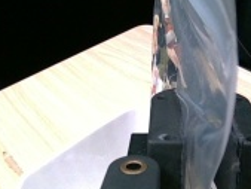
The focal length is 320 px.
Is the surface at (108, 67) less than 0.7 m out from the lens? Yep
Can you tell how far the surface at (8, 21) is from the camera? About 767 mm
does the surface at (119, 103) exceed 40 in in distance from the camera Nope
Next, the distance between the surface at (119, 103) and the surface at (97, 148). About 161 mm
